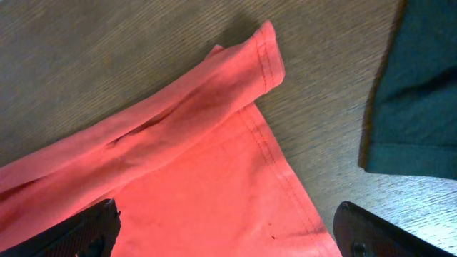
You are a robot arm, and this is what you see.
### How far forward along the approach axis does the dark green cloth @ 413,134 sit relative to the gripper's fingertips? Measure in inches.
~3.1 in

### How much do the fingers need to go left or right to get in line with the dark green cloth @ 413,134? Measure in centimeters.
right: 13.4 cm

